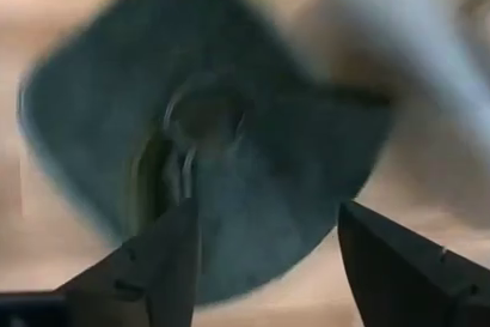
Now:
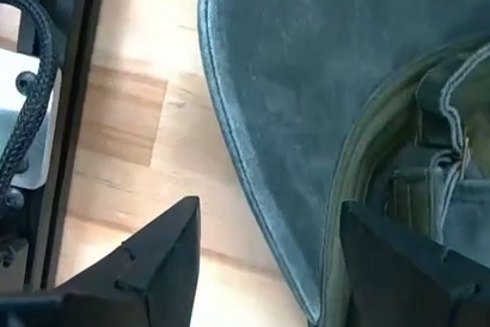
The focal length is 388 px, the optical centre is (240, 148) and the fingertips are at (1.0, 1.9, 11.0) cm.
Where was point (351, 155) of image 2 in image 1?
[129, 170]
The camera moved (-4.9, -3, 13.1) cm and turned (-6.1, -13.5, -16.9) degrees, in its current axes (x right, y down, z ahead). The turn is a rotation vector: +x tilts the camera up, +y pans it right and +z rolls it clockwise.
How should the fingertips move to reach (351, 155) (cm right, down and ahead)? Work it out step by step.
Match in image 1: (129, 170)
Lens distortion: small
With the camera's turn undone = (129, 170) rotated by (6.1, 13.5, 16.9) degrees = (226, 110)
Disparity in x = 226 − 351 = -125 px
Pixels from centre = 226 − 240 = -14 px
Depth = (focal length × move right − pixels from centre × move ahead) / disparity = (388 × (-4.9) − (-14) × 13.1) / (-125) = (-1901.2 − (-183.4)) / (-125) = -1717.8 / (-125) = 13.7 cm
Right of the camera = (x − centre x) × depth / focal length = (351 − 240) × 13.7 / 388 = 3.9 cm
Down from the camera = (y − centre y) × depth / focal length = (155 − 148) × 13.7 / 388 = 0.2 cm
From the fingertips = (right, down, depth) − fingertips = (3.9, 0.2, 13.7) − (1.0, 1.9, 11.0) = (2.9, -1.7, 2.7) cm
If I closed now, would that point be between the fingertips? no
